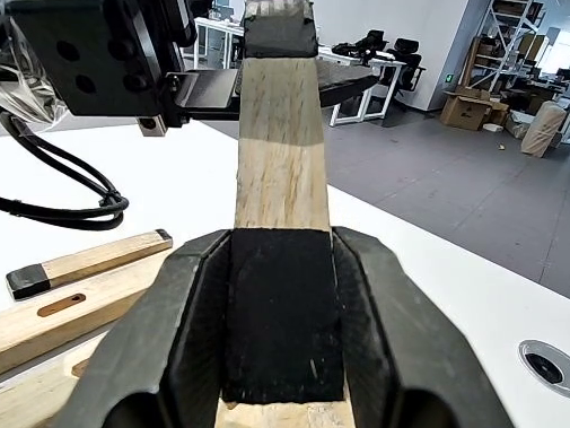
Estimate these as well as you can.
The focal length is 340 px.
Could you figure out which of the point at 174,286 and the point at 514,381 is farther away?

the point at 514,381

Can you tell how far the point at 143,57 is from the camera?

12.1 cm

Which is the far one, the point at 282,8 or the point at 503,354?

the point at 503,354

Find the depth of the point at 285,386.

7.5 cm

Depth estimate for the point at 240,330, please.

8.0 cm

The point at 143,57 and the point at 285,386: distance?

11.4 cm

